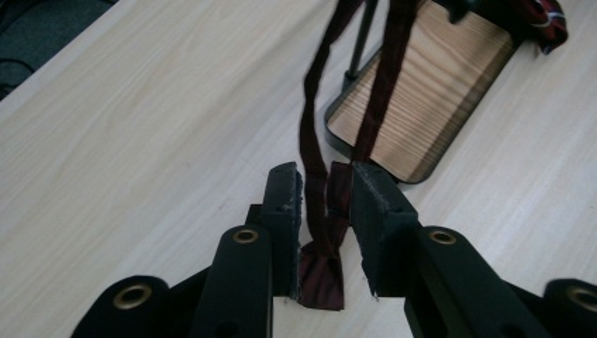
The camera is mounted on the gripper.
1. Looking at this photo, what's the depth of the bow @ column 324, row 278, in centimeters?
Approximately 23.8 cm.
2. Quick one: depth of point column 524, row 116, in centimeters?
Roughly 27.9 cm.
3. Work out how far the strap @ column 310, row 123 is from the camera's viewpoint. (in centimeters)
Maybe 28.7 cm.
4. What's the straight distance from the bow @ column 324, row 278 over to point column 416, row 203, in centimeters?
I'd say 10.1 cm.
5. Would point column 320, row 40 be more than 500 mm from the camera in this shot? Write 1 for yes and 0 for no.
0
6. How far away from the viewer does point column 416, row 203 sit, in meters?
Somewhere near 0.262 m.
